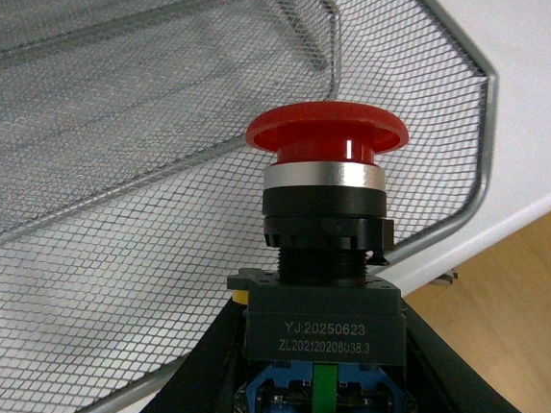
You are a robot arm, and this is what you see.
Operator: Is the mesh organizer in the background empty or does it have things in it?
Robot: The visible part of the mesh organizer looks empty.
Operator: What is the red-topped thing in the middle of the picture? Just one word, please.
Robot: Button
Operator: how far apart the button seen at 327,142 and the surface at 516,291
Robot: Approximately 110.0 cm
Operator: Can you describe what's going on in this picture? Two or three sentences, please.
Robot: A dark device with engraved lettering and a red mushroom-shaped cap on top rises from the bottom of the view. Behind it is a silver wire mesh organizer with rounded metal rims, resting on a white surface. A brown, wood-toned area shows in the lower right corner.
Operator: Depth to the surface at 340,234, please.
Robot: Approximately 7.8 cm
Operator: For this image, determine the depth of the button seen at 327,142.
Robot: Approximately 8.2 cm
